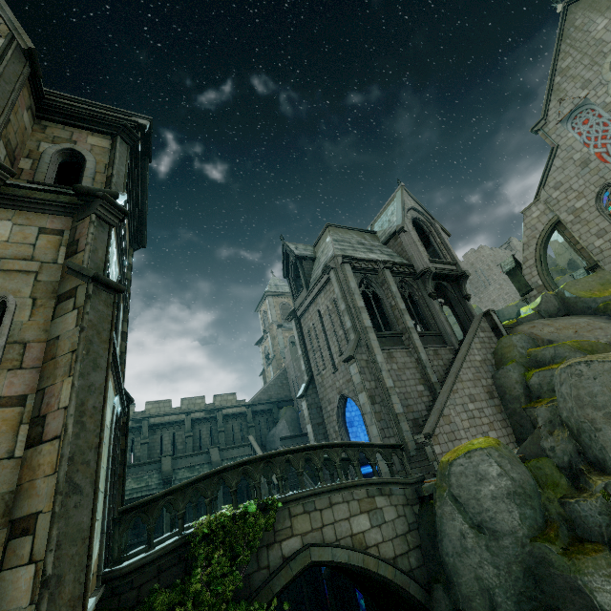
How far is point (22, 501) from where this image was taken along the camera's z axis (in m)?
4.20

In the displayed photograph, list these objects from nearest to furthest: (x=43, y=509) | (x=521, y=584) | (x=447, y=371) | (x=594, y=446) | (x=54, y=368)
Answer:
(x=43, y=509)
(x=54, y=368)
(x=521, y=584)
(x=594, y=446)
(x=447, y=371)

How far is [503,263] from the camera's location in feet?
83.6

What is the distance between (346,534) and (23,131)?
1496cm

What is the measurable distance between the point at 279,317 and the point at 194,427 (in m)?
19.7

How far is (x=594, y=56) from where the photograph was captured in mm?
20578

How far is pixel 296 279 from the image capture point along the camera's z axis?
87.0ft

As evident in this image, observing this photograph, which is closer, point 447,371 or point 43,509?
point 43,509

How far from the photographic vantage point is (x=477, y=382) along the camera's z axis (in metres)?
15.2

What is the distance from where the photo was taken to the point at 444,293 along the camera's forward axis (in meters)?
24.0

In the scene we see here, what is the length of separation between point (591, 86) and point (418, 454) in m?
26.8

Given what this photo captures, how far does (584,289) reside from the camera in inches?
727

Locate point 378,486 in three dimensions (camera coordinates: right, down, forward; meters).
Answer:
(2.34, 5.79, 9.78)

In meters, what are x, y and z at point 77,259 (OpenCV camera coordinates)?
(-4.59, -0.93, 6.16)

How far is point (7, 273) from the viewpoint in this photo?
578 cm

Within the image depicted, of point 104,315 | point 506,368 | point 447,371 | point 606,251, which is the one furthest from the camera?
point 606,251

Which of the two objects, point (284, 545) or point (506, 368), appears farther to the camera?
point (506, 368)

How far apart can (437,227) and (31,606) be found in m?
27.9

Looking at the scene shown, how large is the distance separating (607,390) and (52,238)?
14.0 metres

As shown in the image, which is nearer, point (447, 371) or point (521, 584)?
point (521, 584)

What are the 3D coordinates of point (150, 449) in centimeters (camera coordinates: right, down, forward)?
(-1319, 1221, 2597)

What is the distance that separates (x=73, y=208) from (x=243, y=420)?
27.0 meters

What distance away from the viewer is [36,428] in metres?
4.66
